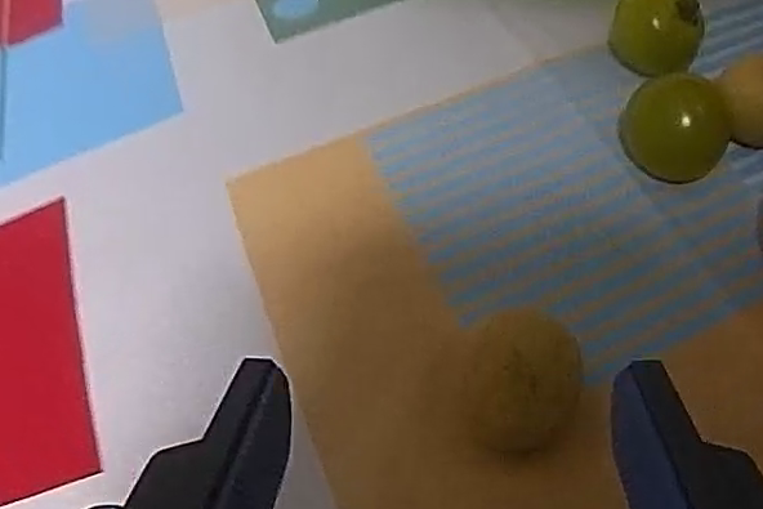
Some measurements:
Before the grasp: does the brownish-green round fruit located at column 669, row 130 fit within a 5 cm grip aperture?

yes

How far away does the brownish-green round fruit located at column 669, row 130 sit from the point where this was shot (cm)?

19.3 cm

